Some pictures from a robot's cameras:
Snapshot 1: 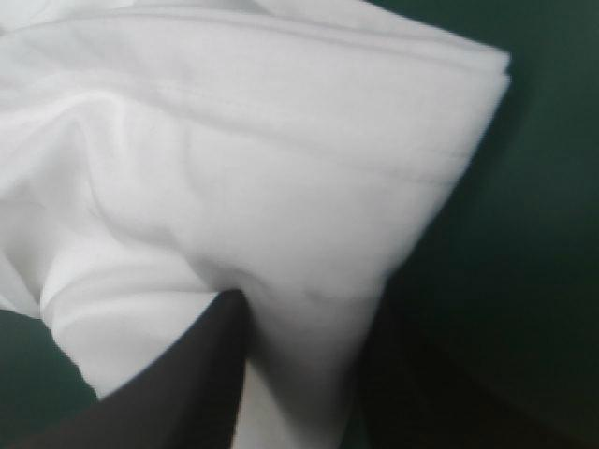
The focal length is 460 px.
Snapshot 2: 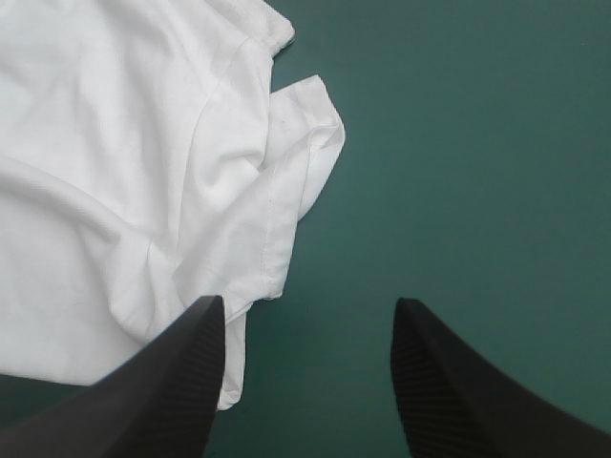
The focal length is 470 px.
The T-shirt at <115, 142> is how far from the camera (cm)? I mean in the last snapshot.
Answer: Roughly 29.2cm.
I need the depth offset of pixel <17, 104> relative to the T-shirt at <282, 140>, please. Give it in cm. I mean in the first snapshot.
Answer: 3.9cm farther.
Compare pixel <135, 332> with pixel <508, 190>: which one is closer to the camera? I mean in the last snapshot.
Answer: I'd say pixel <135, 332>.
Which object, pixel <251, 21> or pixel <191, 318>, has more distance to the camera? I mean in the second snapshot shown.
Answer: Pixel <251, 21>, I'd say.
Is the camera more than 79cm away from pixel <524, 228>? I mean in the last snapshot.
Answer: No.
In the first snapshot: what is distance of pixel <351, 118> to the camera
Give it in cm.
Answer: It's 10.5cm away.
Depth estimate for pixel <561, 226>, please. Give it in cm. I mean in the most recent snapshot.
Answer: 33.7cm from the camera.
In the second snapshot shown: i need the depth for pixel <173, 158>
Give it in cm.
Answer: The camera is 28.8cm from pixel <173, 158>.
